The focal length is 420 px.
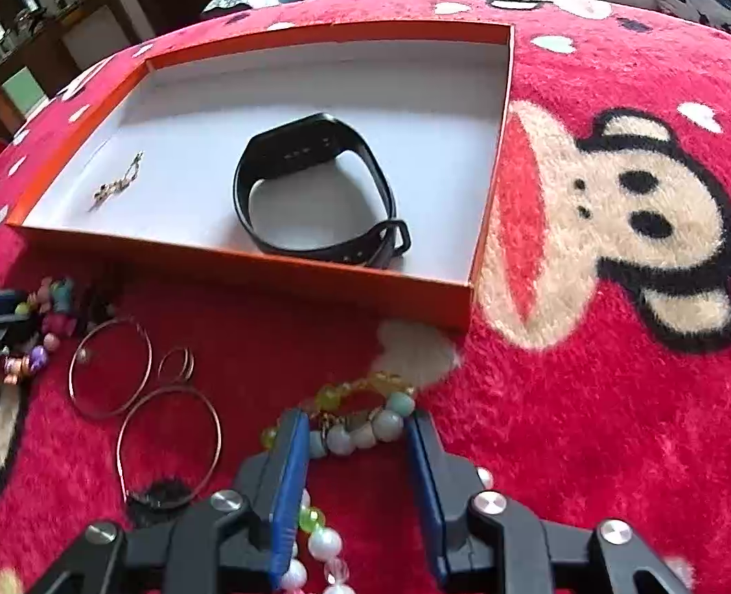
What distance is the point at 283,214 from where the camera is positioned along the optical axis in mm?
187

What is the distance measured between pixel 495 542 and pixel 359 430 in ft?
0.219

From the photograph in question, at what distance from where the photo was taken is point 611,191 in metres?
0.159

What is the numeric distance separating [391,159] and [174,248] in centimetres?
10.5

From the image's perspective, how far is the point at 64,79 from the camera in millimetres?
2061

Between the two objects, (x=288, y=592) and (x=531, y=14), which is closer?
(x=288, y=592)

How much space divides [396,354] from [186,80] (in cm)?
30.3

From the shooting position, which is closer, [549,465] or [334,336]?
[549,465]

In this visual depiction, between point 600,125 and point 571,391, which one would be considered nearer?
point 571,391

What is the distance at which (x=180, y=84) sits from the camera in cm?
29.9

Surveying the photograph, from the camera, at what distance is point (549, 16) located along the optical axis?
0.266m

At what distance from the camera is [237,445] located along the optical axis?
13.4 cm

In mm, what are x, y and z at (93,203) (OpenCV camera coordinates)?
(-181, -65, 234)

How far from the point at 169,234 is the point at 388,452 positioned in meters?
0.153

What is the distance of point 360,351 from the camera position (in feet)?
0.476

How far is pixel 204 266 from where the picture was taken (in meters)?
0.158

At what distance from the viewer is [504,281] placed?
0.490 feet

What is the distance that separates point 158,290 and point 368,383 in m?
0.112

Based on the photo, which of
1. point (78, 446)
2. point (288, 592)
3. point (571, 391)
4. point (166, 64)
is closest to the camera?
point (288, 592)

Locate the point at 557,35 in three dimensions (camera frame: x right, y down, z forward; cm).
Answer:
(14.1, -19.4, 24.2)

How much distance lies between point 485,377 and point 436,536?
0.071 m

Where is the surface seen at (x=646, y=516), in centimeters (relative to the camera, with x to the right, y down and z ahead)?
(8.3, 6.3, 9.1)

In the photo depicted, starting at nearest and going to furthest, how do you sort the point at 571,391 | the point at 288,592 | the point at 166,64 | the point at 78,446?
the point at 288,592 → the point at 571,391 → the point at 78,446 → the point at 166,64
